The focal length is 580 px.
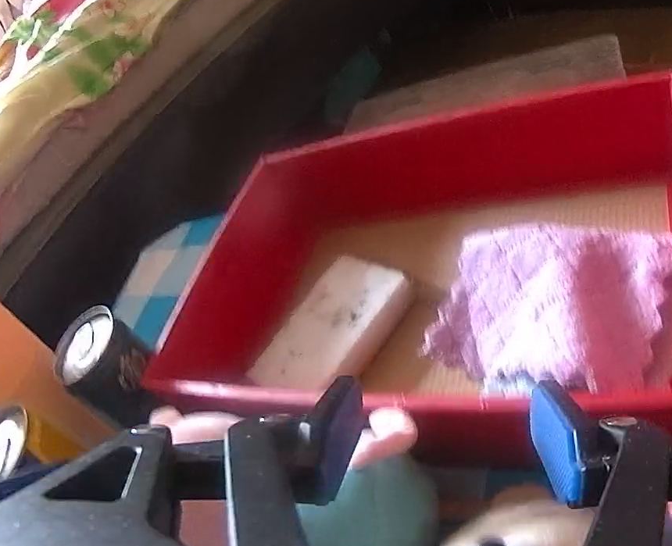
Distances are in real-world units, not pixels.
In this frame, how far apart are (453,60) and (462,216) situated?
810mm

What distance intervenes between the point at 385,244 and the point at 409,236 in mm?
18

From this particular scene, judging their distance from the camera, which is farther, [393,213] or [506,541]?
[393,213]

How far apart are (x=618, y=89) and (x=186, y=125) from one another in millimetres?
564

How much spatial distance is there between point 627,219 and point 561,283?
75 mm

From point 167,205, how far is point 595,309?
22.96 inches

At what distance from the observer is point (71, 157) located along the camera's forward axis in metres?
0.61

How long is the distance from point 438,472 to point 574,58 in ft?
1.21

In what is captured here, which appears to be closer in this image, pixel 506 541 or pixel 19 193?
pixel 506 541

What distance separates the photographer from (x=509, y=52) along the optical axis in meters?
0.99

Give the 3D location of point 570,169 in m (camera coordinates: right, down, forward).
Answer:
(0.135, -0.060, 0.316)

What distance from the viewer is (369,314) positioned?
1.066 feet

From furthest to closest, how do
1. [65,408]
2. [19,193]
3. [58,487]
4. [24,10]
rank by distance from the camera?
[24,10]
[19,193]
[65,408]
[58,487]

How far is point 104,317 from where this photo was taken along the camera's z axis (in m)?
0.34

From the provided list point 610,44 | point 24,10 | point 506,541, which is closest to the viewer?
point 506,541

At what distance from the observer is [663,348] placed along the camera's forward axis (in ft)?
0.74

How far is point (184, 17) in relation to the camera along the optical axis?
0.66 metres

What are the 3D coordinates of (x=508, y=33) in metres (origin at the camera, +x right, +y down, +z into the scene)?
(0.323, -0.469, 1.034)

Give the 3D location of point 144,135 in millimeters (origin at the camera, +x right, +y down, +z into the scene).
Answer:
(-239, -163, 674)

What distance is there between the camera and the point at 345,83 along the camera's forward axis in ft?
3.59

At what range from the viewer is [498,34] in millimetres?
1049

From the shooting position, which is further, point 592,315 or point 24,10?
point 24,10

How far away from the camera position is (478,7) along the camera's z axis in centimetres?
110.2
